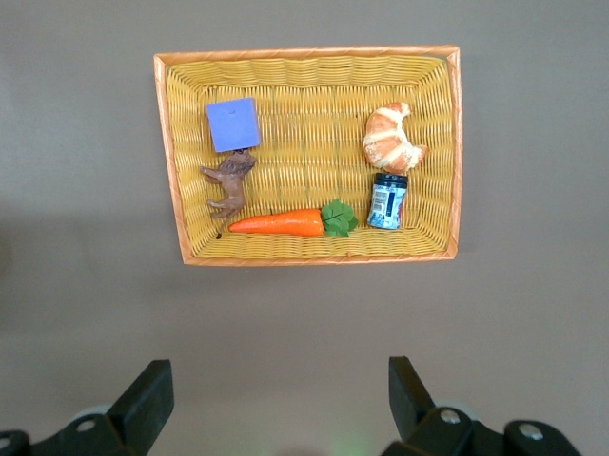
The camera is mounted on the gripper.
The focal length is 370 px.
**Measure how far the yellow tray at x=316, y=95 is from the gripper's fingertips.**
44.8 centimeters

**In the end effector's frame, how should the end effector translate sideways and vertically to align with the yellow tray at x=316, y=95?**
2.9 centimeters right and 21.0 centimeters up

